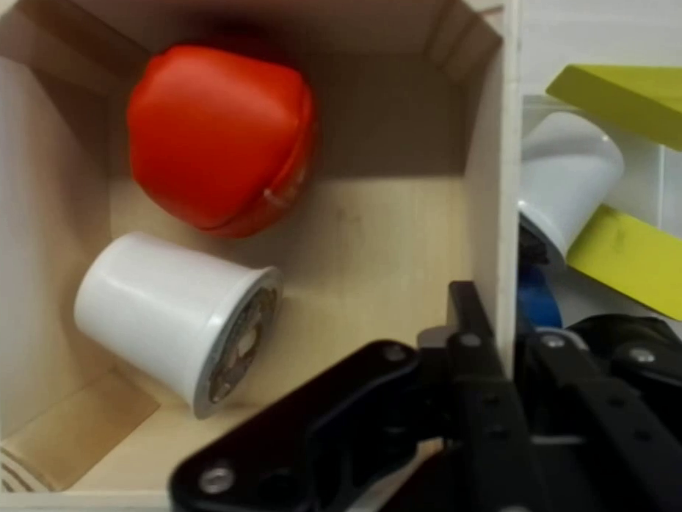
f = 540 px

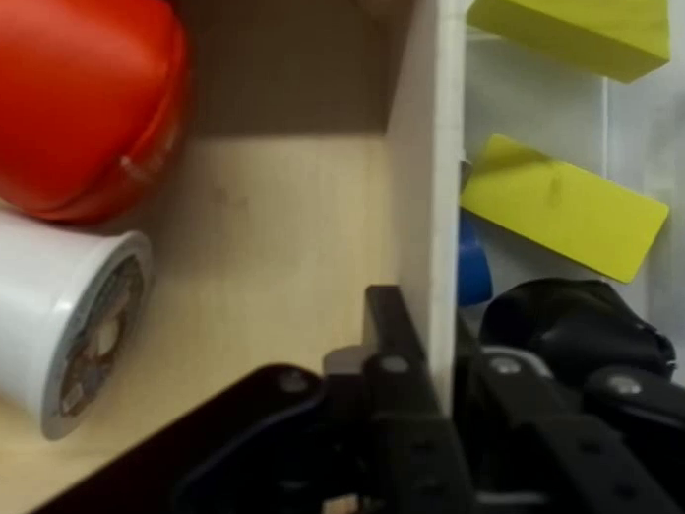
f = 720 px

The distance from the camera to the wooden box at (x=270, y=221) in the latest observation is 17.7 cm.
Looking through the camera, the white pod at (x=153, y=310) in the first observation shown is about 15.3 cm away.
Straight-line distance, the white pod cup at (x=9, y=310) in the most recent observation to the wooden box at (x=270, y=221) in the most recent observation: 6.6 cm.
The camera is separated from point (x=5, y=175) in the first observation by 15.1 cm.
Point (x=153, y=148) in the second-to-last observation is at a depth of 15.0 cm.
